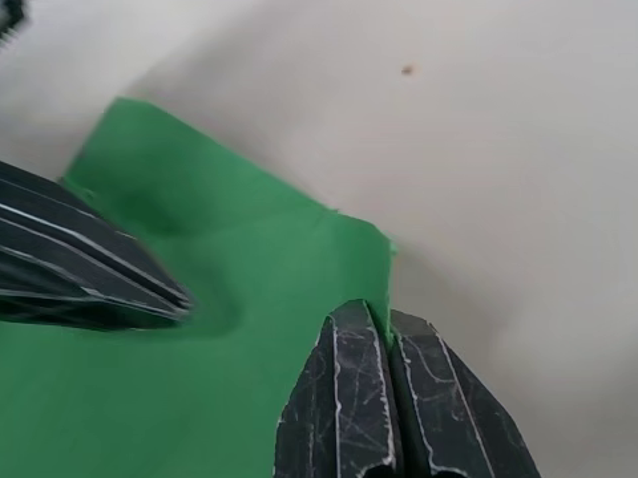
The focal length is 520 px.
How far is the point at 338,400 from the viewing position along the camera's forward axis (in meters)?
0.064

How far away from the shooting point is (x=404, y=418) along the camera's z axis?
64 mm

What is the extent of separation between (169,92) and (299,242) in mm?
101

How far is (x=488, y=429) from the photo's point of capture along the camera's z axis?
0.204 feet

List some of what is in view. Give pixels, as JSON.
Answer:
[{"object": "sheet", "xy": [178, 393]}]

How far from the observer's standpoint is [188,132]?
168mm

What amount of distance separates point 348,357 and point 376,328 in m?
0.017

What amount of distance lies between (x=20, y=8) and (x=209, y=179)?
0.244ft

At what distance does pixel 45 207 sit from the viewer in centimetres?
11.8

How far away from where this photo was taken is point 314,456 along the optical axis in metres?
0.060

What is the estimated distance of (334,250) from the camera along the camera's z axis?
121 millimetres

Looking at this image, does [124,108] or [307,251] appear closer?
[307,251]

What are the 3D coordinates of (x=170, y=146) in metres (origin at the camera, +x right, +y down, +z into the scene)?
(-0.046, -0.029, 0.164)

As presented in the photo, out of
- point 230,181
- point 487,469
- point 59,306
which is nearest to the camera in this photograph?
point 487,469

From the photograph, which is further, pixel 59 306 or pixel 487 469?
pixel 59 306

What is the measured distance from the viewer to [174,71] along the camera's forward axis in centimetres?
19.9

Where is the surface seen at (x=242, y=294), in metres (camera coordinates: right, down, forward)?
(-0.017, 0.013, 0.119)

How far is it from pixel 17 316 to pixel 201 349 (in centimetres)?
4.1
